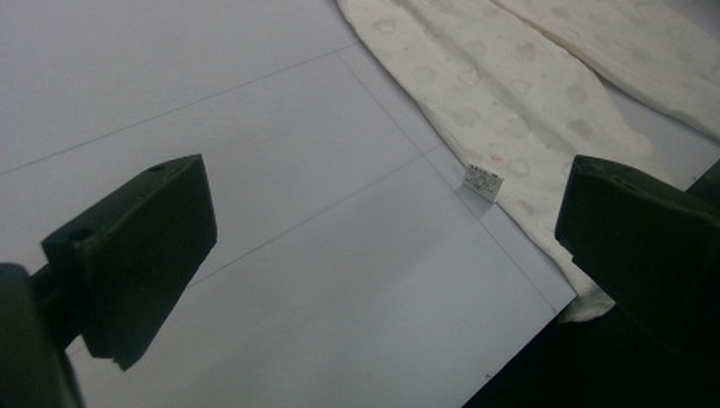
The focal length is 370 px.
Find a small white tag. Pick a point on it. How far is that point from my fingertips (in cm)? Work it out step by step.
Where the fingertips would meet: at (376, 188), depth ~ 10.8 cm
Small white tag: at (483, 182), depth ~ 19.6 cm
Forward = object depth - fingertip depth = 19.6 - 10.8 = 8.8 cm
Right of the fingertips ~ 6.1 cm
Down from the fingertips ~ -0.7 cm
Distance = sqrt(forward**2 + right**2 + down**2) = sqrt(8.8**2 + 6.1**2 + (-0.7)**2) = 10.7 cm
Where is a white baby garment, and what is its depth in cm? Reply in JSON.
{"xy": [518, 107], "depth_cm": 23.7}
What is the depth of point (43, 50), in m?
0.20
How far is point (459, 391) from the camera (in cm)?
15.8
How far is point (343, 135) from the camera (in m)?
0.21
